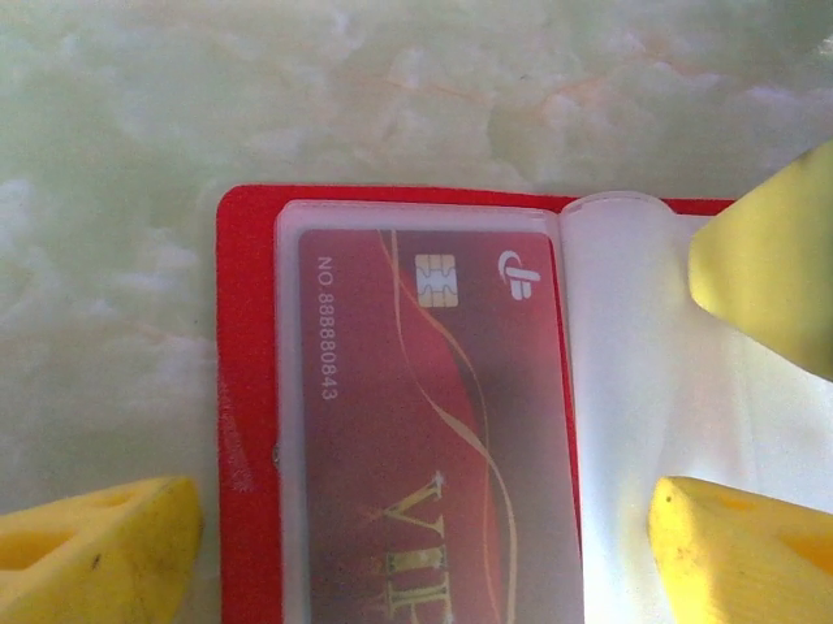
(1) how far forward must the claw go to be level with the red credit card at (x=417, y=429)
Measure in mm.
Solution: 5
